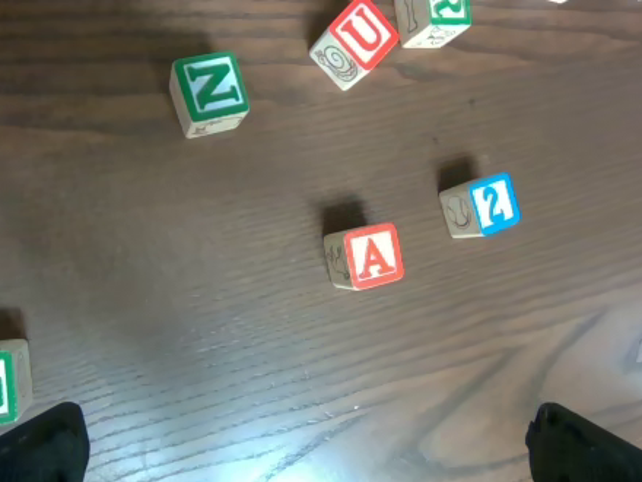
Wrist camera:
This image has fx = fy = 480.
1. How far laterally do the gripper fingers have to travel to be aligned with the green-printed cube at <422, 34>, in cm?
right 6.6 centimeters
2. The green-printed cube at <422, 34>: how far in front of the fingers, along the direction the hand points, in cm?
22.4 centimeters
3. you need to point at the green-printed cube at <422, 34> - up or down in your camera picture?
up
